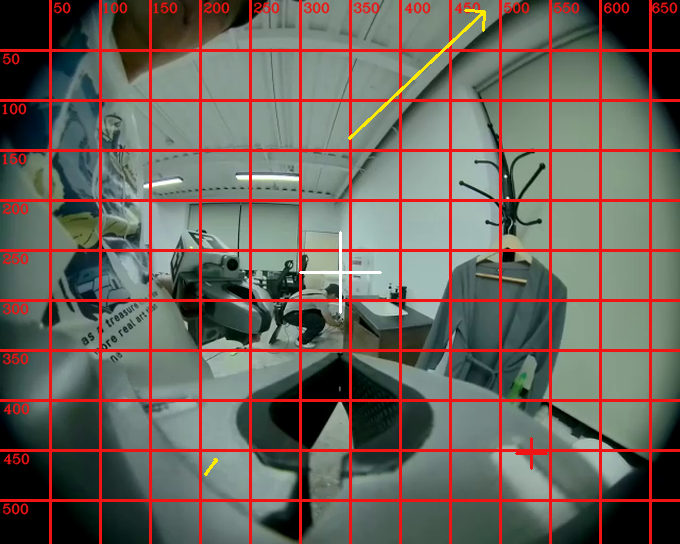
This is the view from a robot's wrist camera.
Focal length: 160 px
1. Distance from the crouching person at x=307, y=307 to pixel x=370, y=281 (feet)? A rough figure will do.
3 ft
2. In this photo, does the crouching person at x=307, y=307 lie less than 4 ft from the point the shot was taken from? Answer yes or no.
no
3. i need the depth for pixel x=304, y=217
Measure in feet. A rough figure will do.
14 ft
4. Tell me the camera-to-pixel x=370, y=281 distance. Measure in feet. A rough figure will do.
7 ft
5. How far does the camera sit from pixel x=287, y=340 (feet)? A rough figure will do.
6 ft
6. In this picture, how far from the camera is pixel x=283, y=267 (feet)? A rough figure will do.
15 ft
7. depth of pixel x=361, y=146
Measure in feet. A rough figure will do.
7 ft
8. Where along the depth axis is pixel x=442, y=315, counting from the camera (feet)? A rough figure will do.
2 ft
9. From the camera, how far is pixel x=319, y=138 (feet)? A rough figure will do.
6 ft
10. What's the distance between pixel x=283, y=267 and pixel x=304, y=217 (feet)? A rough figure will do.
5 ft
